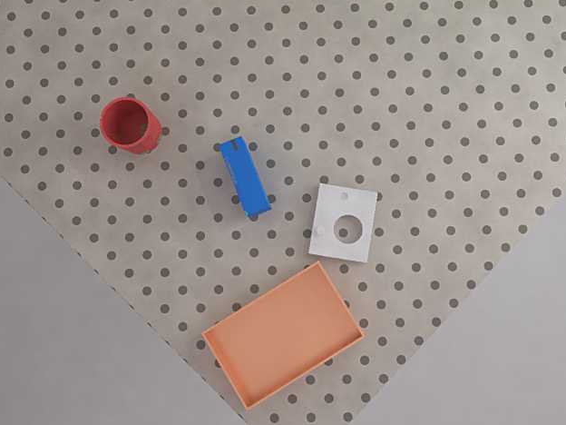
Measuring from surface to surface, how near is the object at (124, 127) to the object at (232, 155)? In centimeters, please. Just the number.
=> 10
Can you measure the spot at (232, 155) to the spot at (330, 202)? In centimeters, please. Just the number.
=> 16
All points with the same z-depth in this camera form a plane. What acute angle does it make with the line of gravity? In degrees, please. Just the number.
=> 84
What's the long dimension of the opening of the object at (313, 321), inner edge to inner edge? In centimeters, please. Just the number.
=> 19
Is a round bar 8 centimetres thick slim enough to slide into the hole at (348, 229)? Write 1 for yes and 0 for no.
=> 0
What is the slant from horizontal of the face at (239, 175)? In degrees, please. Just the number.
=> 0
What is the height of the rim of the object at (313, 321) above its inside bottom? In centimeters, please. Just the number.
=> 3
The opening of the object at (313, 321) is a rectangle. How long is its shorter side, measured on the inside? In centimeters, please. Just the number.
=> 12
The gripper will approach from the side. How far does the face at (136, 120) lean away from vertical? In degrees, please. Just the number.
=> 90
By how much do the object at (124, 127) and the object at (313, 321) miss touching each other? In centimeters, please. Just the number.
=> 28
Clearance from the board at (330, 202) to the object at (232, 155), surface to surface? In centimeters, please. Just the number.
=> 7
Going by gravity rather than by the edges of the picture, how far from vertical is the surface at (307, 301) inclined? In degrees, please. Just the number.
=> 90
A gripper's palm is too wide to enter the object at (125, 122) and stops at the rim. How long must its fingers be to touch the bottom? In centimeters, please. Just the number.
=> 6
